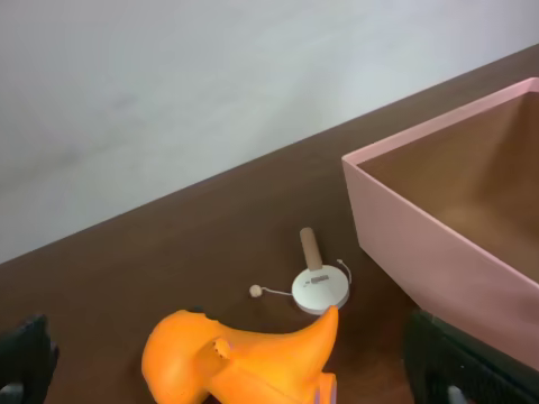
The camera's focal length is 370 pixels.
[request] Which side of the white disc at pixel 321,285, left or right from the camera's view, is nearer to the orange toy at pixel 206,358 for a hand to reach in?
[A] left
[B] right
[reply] A
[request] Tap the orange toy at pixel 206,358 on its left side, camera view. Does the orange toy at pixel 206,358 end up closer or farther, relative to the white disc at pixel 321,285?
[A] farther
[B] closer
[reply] B
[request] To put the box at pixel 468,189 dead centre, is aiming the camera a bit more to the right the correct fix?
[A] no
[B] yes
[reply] B
